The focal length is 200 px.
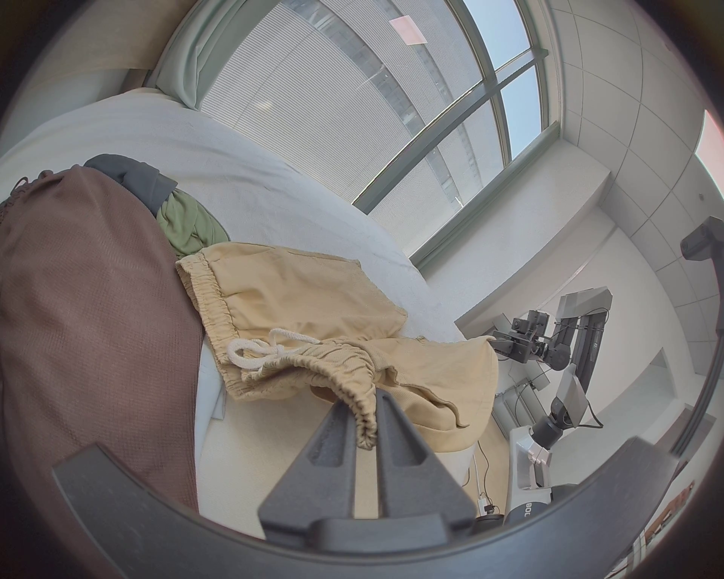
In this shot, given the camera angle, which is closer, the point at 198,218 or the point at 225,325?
the point at 225,325

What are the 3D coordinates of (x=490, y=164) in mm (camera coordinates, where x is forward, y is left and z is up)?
(1631, -1384, 1339)

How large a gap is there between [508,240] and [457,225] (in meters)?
0.572

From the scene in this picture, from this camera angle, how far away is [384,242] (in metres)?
1.220

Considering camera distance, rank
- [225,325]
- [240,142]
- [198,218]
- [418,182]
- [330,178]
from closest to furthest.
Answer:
[225,325] < [198,218] < [240,142] < [330,178] < [418,182]

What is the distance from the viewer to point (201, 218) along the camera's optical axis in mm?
211

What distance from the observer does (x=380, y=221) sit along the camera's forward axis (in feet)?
5.583

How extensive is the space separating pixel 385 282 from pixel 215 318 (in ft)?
1.896

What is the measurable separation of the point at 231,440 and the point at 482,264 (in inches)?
89.74

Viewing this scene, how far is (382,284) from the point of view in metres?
0.655

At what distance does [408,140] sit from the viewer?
1.260 m

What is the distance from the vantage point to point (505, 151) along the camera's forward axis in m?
1.512

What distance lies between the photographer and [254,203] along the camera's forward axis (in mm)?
393

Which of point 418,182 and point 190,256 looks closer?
point 190,256

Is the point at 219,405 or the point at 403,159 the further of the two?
the point at 403,159

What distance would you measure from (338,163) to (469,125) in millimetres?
1186

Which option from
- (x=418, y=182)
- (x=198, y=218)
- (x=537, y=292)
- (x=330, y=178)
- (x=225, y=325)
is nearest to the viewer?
(x=225, y=325)

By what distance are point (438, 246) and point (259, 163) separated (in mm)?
1939

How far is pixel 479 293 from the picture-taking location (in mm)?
1877

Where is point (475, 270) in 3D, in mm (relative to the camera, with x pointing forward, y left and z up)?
(1910, -1222, 203)

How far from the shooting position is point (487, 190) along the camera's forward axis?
1730mm

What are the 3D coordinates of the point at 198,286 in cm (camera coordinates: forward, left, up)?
(16.3, 16.6, 0.3)

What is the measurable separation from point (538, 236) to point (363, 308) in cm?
219.7
